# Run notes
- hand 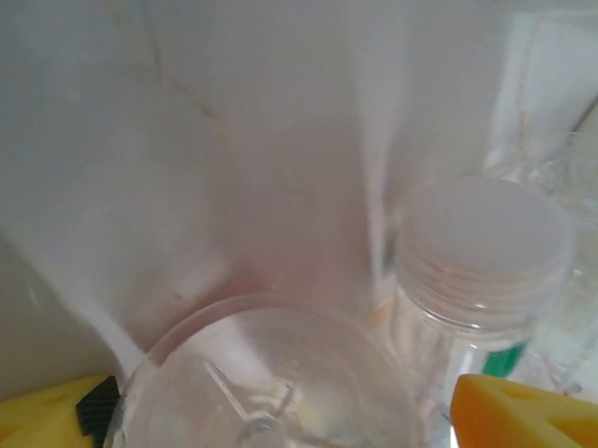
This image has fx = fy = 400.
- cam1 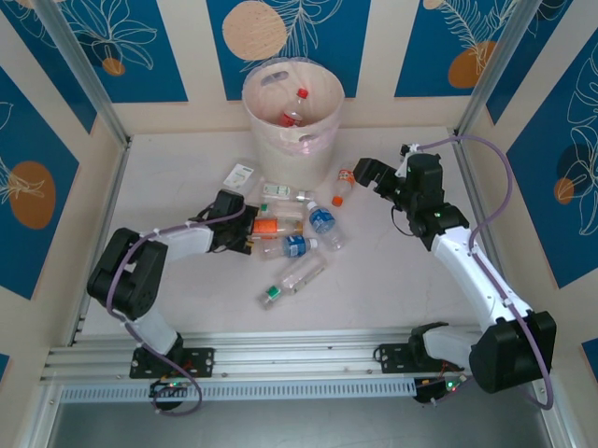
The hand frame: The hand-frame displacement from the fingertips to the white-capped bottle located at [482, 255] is 2 inches to the right, 1 inch up and 1 inch forward.
